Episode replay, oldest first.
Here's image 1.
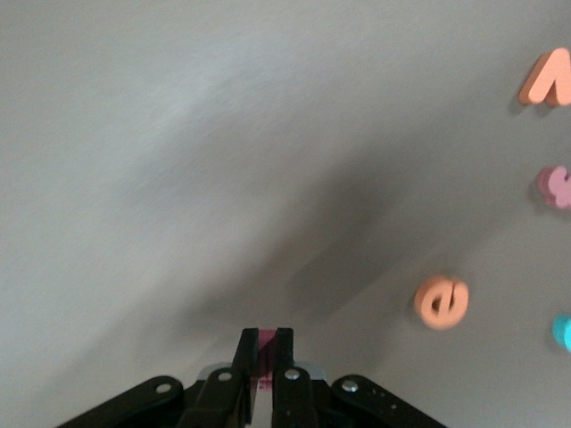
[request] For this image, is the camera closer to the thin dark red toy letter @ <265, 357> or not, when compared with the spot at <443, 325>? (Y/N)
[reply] Y
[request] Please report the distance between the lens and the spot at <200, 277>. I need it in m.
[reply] I'd say 0.170 m.
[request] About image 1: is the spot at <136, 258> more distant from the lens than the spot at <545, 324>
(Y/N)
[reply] N
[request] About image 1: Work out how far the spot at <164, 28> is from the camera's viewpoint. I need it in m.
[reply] Looks like 0.146 m.
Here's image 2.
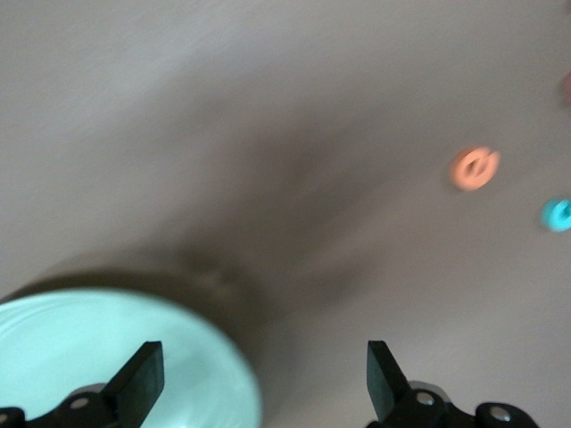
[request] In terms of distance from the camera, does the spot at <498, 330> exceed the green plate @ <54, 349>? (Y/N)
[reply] Y
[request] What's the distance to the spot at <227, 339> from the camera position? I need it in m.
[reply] Close to 0.233 m.
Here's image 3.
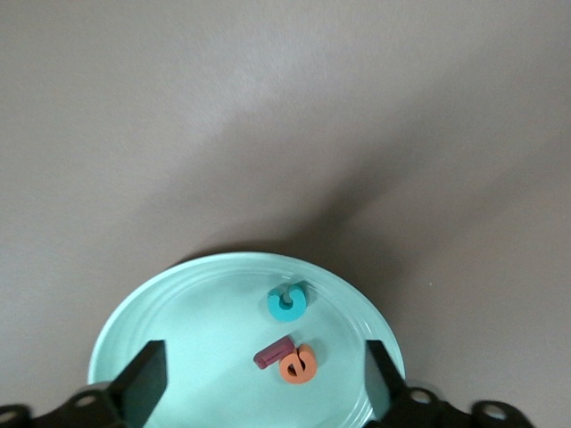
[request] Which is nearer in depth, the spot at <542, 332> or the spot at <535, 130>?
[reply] Pretty sure it's the spot at <535, 130>.
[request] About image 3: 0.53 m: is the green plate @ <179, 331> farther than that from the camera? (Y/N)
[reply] N
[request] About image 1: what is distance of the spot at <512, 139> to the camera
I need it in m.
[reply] 0.169 m or so.
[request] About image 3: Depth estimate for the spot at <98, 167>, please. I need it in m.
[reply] The depth is 0.202 m.
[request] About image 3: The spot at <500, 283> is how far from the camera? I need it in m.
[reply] It's about 0.229 m away.
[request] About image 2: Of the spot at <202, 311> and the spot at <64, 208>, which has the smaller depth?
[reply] The spot at <64, 208>, by the look of it.
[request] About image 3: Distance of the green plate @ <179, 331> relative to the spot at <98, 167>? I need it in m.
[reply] It comes to 0.112 m.
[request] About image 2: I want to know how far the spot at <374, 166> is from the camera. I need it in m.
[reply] 0.210 m or so.
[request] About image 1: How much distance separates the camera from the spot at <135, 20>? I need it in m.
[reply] Maybe 0.144 m.
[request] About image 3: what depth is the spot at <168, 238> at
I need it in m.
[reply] It's about 0.214 m away.
